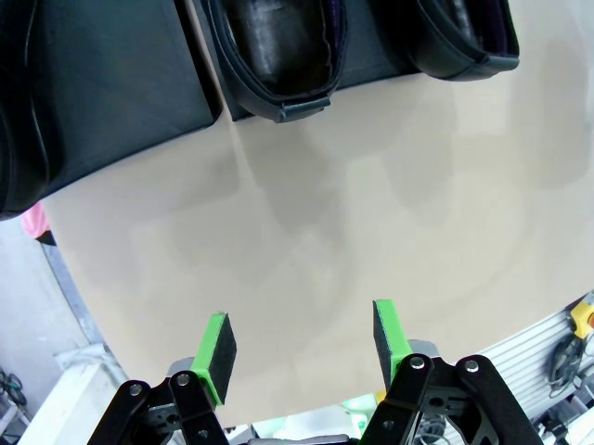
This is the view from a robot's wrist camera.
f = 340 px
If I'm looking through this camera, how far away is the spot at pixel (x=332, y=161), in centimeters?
32.1 cm

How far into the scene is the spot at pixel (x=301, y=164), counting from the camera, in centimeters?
32.0 cm

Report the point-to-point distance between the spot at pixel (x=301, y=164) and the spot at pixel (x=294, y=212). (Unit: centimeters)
4.8 cm

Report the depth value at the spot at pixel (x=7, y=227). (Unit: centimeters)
124.0 cm

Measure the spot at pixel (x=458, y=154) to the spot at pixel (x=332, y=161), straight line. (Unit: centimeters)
13.8 cm

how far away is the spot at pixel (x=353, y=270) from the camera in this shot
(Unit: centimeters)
35.6 cm

